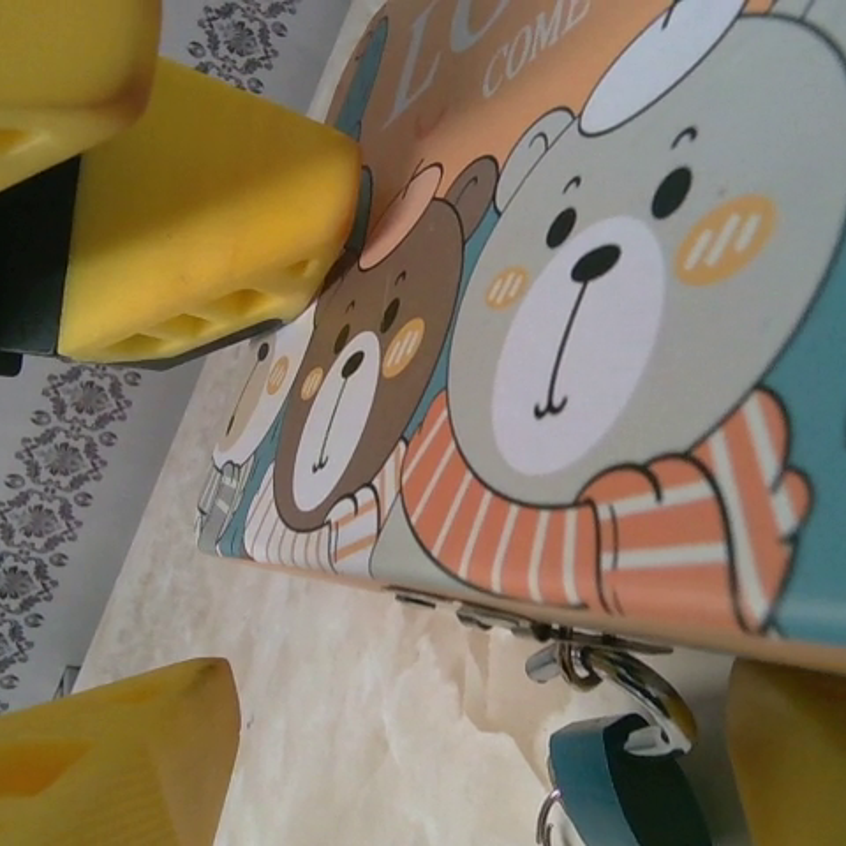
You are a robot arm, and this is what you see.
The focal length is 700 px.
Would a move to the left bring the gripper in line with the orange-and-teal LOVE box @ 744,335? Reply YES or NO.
NO.
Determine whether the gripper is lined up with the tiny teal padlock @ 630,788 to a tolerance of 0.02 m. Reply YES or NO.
NO.
